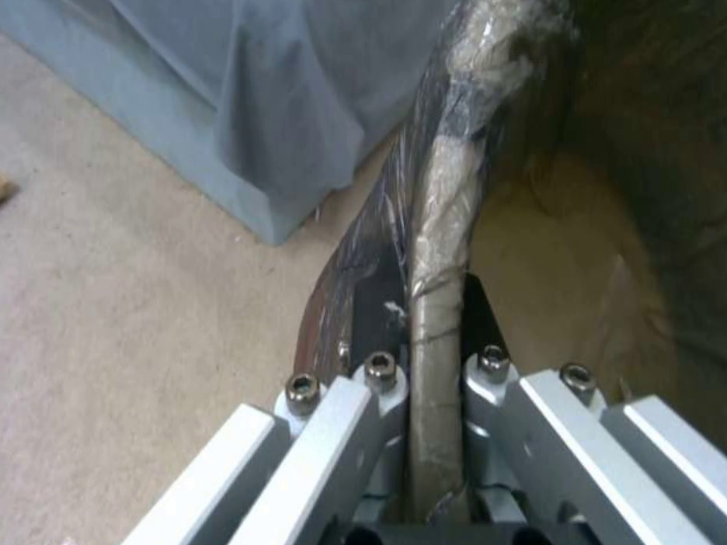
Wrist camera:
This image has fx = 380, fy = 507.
(1) Camera distance of the point at (176, 44) in mm? Reply in plain English.
Solution: The camera is 419 mm from the point at (176, 44).
(2) In this picture, how far from the camera is the point at (187, 512) in mm? Reply in plain English.
Solution: Close to 61 mm.
(3) Distance of the point at (288, 18) from the lens in mm? Reply in plain English.
Solution: Close to 360 mm.
(4) Find the depth of the point at (690, 153). I need it in mm. Reply in plain English.
Solution: Roughly 161 mm from the viewpoint.
(5) Estimate the camera's range to the point at (226, 109). I need it in mm. Reply in plain English.
Solution: 386 mm from the camera.
(6) The point at (633, 148) to the point at (226, 109), how far in mm? Reply in plain English.
Solution: About 348 mm apart.
